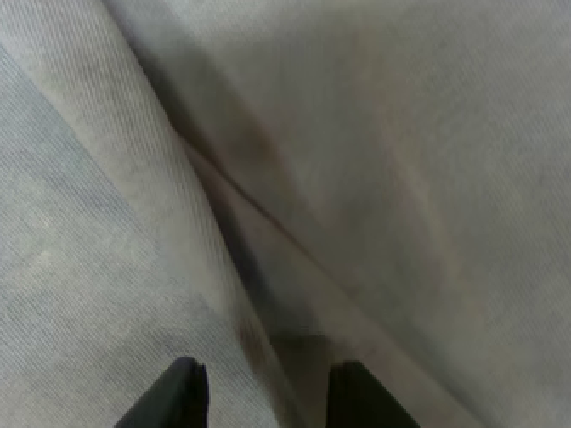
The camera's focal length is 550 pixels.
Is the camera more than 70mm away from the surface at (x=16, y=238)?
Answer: Yes.
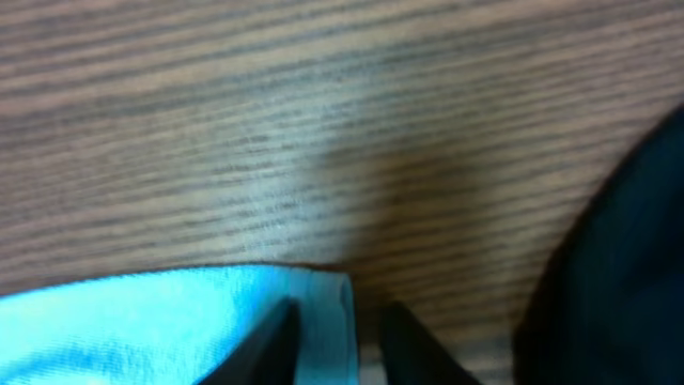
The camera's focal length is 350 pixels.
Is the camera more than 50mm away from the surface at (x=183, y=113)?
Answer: Yes.
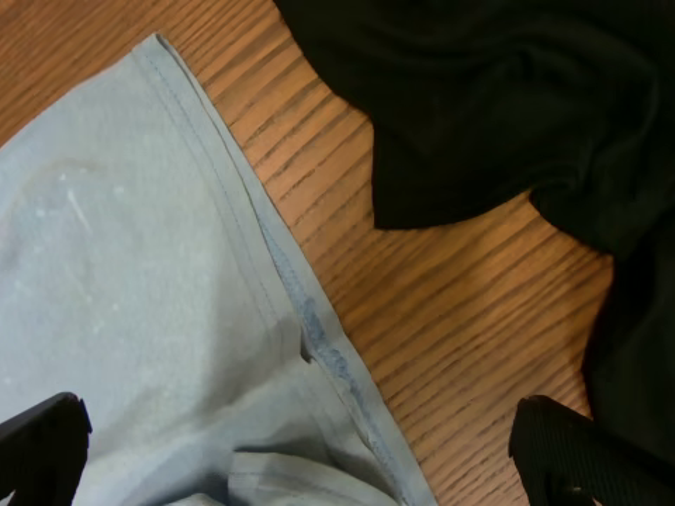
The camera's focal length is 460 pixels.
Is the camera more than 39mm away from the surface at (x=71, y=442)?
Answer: Yes.
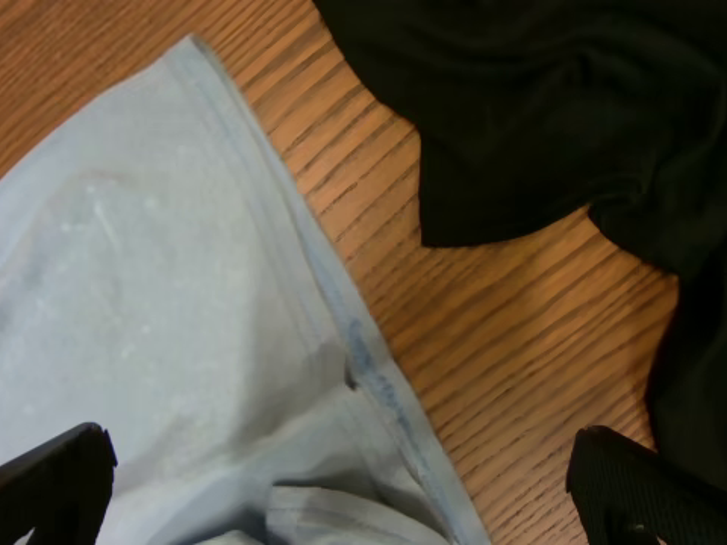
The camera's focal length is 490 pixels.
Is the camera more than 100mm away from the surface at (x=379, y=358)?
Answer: Yes.
